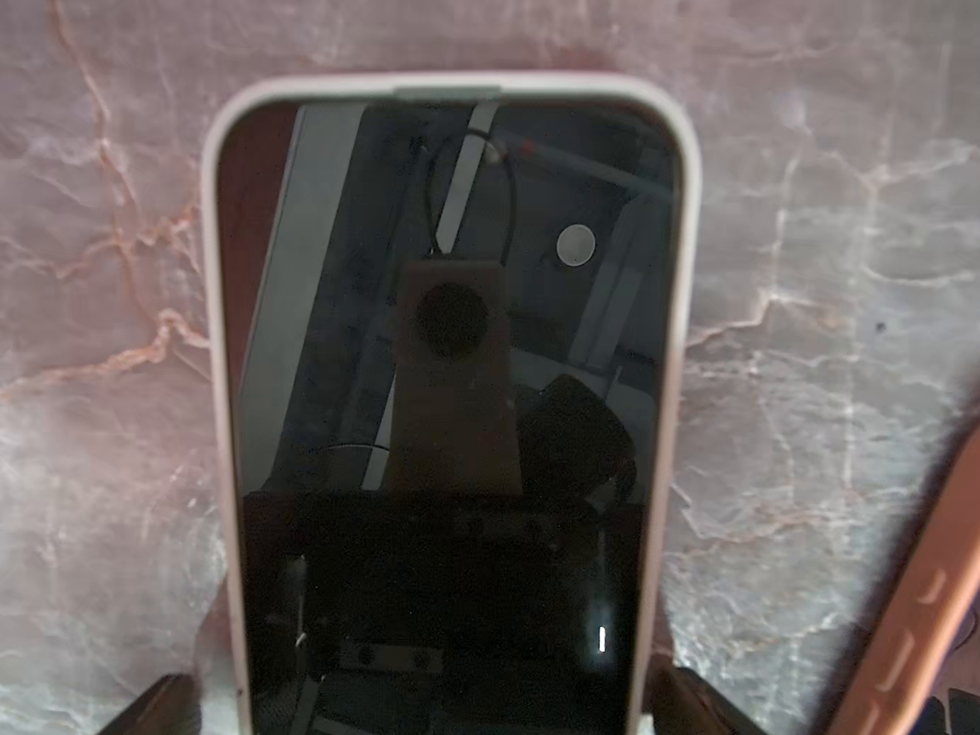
Query: What distance lies between the phone at pixel (452, 226) and the tips of the gripper? No need to be exact.
Result: about 3 inches
